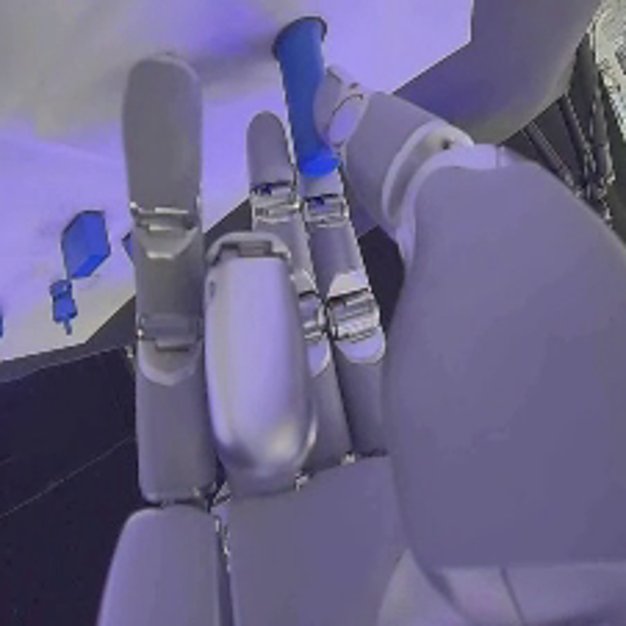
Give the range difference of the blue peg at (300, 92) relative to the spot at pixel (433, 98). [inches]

-5.0

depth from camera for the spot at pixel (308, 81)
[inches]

4.5

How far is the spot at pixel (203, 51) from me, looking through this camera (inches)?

4.3

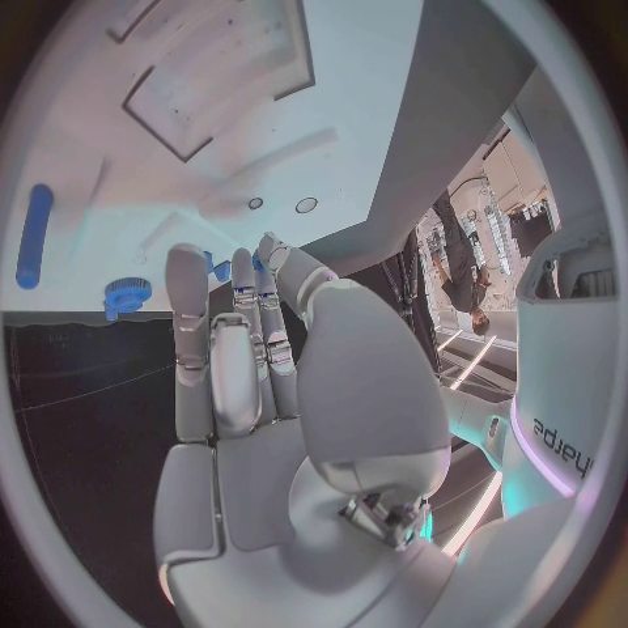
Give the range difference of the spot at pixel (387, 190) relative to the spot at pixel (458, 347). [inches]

-133.2

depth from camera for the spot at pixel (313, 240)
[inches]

9.7

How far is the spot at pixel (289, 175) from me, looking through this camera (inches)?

4.6

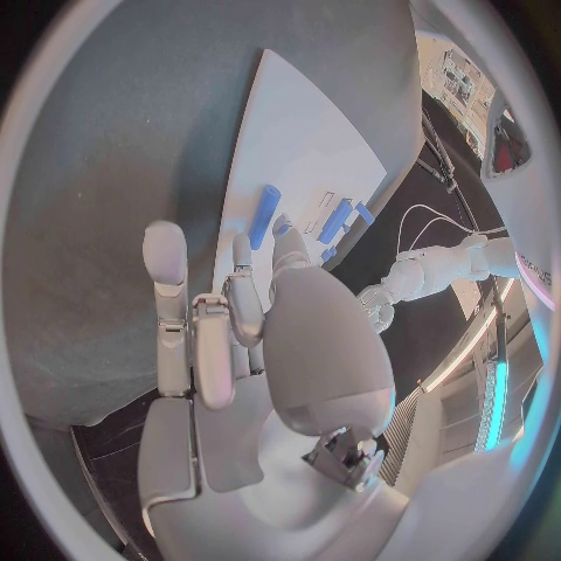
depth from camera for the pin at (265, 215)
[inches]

4.4

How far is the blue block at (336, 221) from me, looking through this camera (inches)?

7.6

